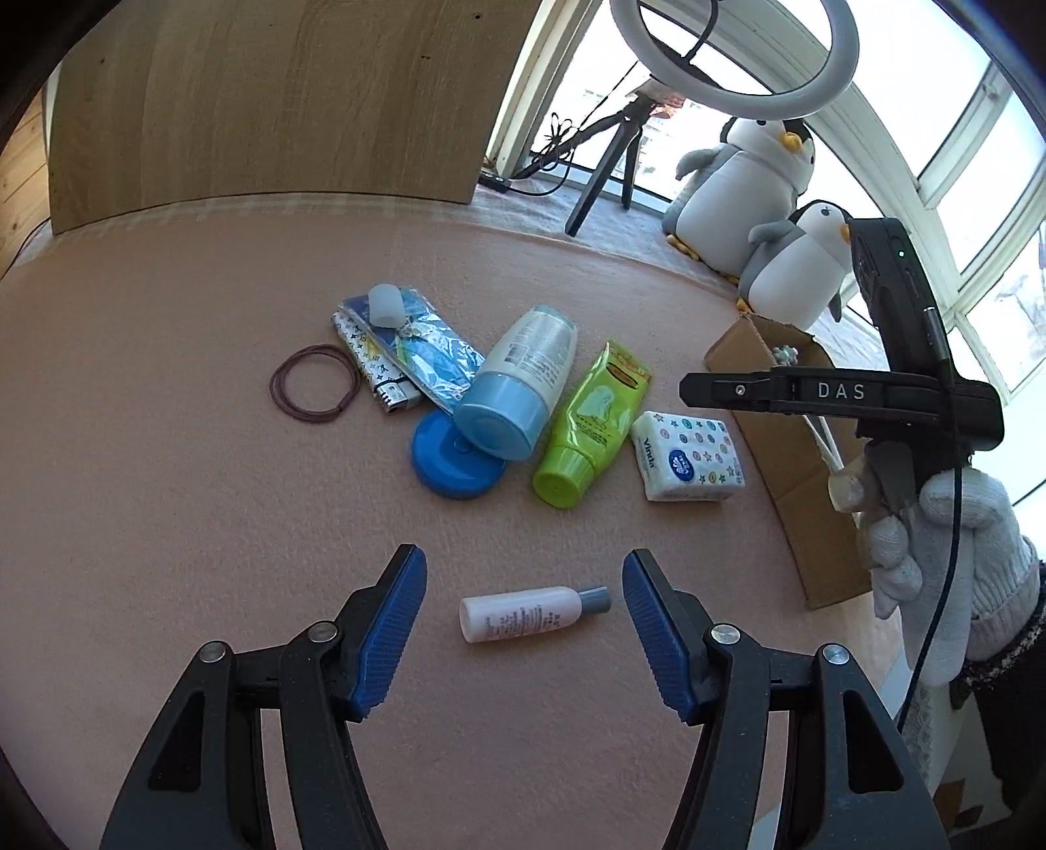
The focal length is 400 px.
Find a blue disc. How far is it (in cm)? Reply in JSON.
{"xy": [450, 459], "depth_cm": 19.6}
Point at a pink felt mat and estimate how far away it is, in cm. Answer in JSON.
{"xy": [197, 459], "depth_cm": 15.7}
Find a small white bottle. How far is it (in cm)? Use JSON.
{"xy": [523, 612], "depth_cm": 16.4}
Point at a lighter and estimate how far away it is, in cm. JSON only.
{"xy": [378, 371], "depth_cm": 21.1}
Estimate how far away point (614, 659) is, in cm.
18.3
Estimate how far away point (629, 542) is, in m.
0.22
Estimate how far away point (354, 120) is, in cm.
25.6
